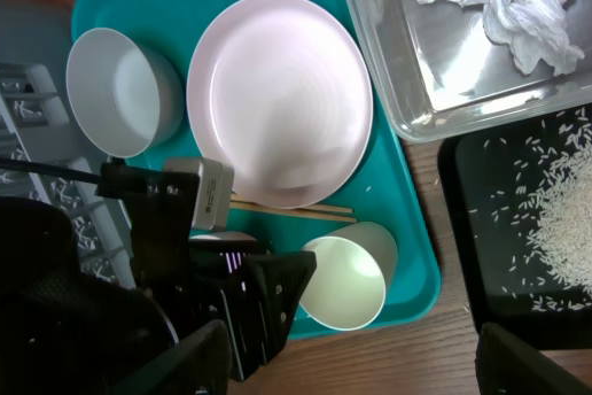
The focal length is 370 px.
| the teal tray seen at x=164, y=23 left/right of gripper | Left |
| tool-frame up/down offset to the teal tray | Up by 8.3cm |
